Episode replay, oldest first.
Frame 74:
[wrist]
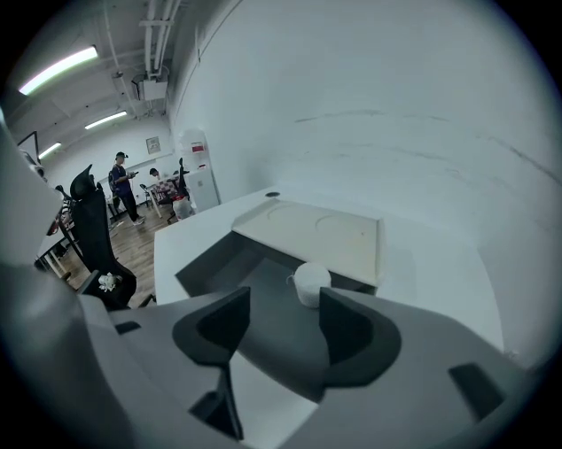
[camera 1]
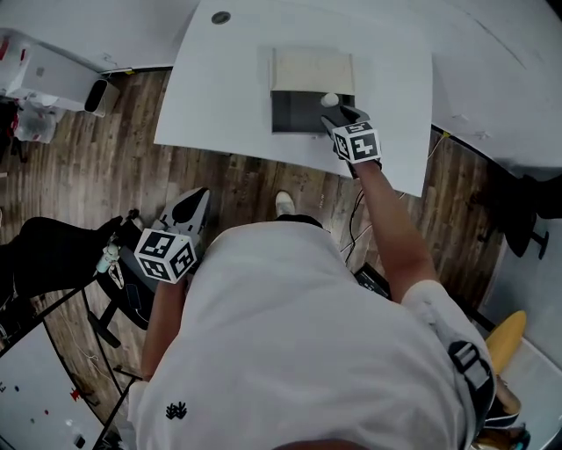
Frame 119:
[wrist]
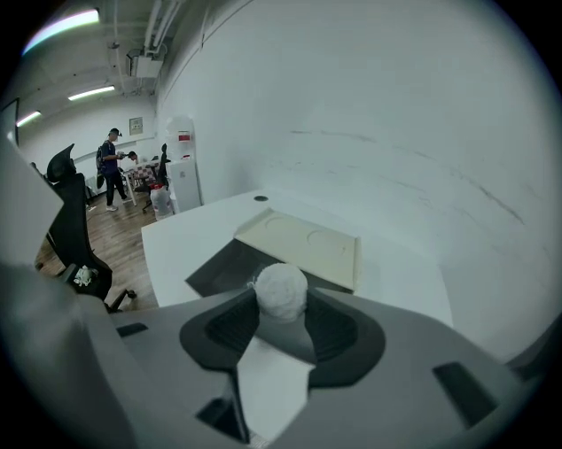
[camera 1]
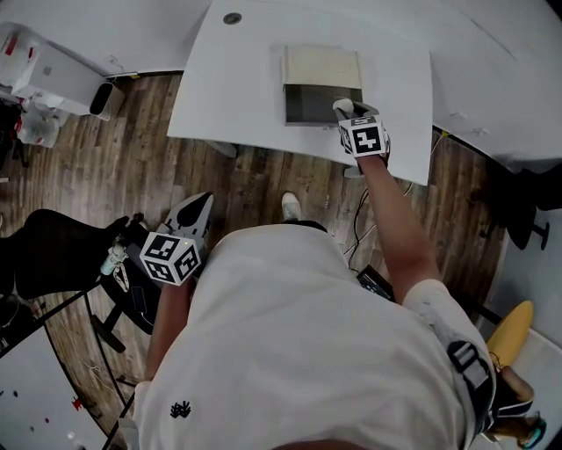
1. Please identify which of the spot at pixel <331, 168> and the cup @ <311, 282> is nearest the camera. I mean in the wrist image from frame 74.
The cup @ <311, 282>
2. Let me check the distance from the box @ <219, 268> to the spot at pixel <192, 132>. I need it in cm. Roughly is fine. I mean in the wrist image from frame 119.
147 cm
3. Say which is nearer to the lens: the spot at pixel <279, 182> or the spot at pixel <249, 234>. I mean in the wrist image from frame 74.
The spot at pixel <249, 234>
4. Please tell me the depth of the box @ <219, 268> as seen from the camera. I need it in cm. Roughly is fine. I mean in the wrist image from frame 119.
23 cm
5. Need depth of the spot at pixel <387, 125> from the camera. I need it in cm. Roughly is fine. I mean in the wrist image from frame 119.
28 cm
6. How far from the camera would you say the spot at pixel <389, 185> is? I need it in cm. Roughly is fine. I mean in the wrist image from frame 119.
35 cm
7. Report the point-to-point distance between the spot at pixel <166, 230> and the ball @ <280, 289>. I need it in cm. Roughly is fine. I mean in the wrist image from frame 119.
42 cm
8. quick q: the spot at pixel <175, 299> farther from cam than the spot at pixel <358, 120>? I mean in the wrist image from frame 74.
No
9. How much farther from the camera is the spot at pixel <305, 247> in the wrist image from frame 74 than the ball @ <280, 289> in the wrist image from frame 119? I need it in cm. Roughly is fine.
7 cm
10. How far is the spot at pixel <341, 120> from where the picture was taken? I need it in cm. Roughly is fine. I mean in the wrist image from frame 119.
36 cm
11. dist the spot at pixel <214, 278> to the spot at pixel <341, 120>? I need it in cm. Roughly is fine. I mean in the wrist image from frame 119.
58 cm
